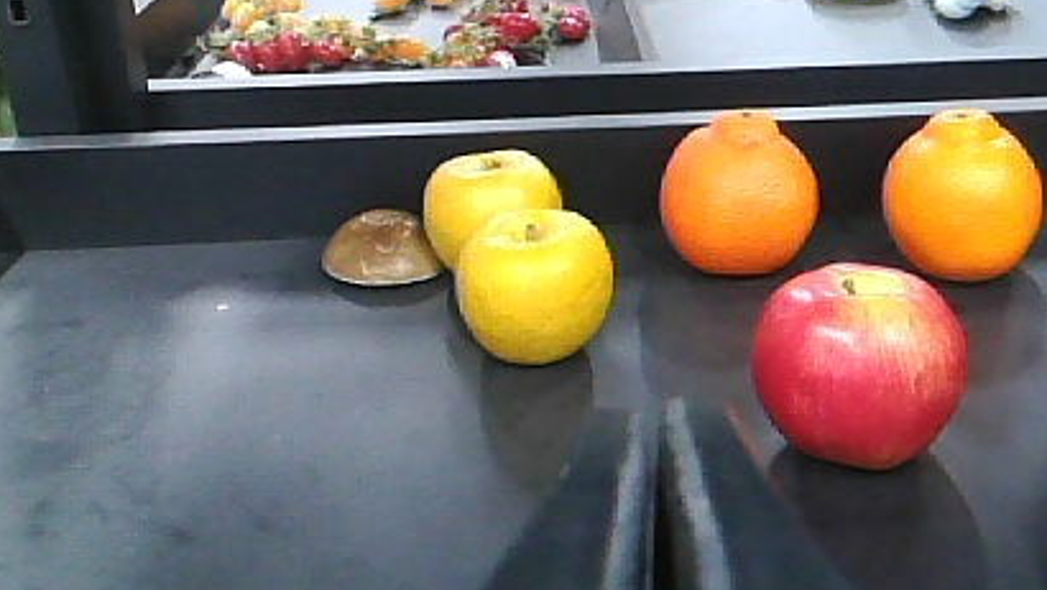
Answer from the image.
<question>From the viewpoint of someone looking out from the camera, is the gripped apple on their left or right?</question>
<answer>Right</answer>
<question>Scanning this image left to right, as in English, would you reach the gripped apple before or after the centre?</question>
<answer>After</answer>
